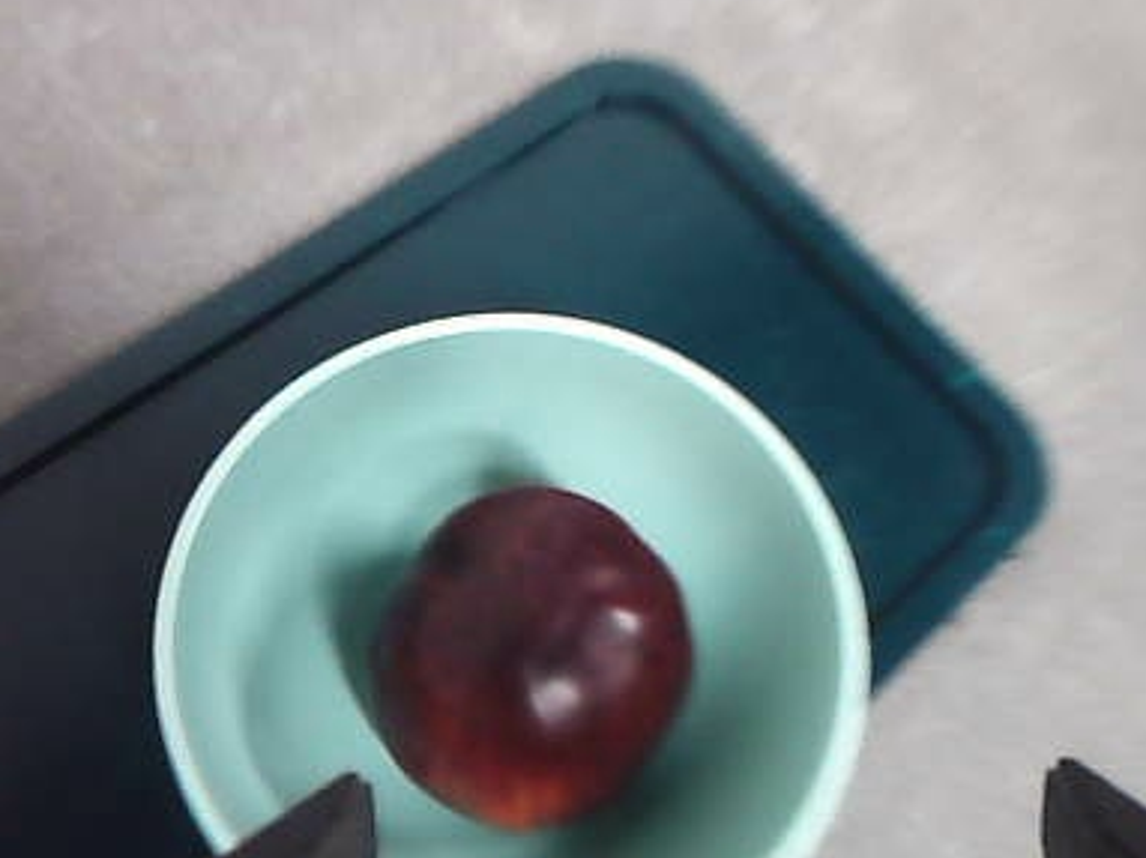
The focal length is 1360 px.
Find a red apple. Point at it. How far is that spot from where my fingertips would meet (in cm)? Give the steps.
Where the fingertips would meet: at (724, 806), depth ≈ 12.3 cm
Red apple: at (534, 635), depth ≈ 23.6 cm
Forward = object depth - fingertip depth = 23.6 - 12.3 = 11.3 cm
Right of the fingertips ≈ -3.2 cm
Down from the fingertips ≈ -0.3 cm
Distance = √(forward² + right² + down²) = √(11.3² + (-3.2)² + (-0.3)²) = 11.7 cm
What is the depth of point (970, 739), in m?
0.31
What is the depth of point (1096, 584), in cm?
33.5
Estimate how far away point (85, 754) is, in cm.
26.4
